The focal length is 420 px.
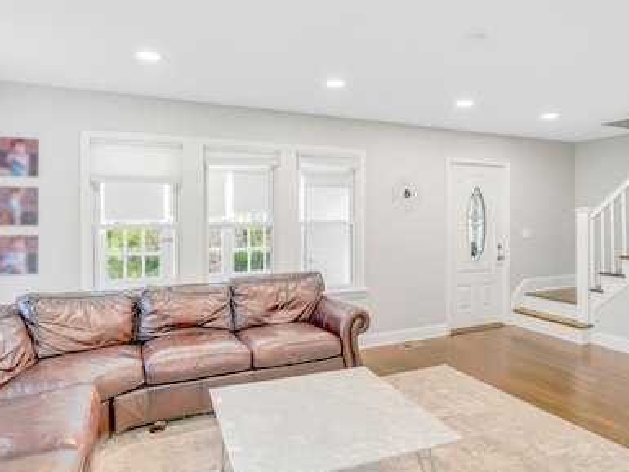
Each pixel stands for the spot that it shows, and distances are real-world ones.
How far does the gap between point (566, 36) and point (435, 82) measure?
41.2 inches

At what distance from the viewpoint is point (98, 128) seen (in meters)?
3.72

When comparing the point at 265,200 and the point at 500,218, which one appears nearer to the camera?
the point at 265,200

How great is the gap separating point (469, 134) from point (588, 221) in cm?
174

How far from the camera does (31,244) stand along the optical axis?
358 cm

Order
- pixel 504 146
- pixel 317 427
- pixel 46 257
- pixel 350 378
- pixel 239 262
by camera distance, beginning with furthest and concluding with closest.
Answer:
pixel 504 146 → pixel 239 262 → pixel 46 257 → pixel 350 378 → pixel 317 427

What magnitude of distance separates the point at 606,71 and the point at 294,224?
300cm

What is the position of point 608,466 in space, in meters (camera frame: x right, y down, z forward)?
(1.68, 1.30, 2.39)

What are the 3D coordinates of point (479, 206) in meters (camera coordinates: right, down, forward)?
(2.23, -0.41, 5.55)

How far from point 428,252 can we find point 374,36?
3140mm

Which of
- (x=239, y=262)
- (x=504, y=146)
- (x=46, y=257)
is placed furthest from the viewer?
(x=504, y=146)

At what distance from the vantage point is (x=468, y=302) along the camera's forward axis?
545 cm

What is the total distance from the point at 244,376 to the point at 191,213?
166 cm

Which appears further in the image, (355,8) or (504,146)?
(504,146)

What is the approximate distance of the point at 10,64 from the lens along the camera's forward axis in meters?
3.07

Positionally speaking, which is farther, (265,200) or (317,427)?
(265,200)

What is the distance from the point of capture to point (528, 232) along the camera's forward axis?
5.80 metres

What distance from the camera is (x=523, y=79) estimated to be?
3257 millimetres

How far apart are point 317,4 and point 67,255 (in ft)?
9.75

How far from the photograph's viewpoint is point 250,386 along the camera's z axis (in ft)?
8.24

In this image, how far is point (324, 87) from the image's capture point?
3.52 meters

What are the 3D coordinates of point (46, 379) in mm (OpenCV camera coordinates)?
(-1583, 846, 2583)

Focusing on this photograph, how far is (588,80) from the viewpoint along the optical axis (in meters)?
3.28
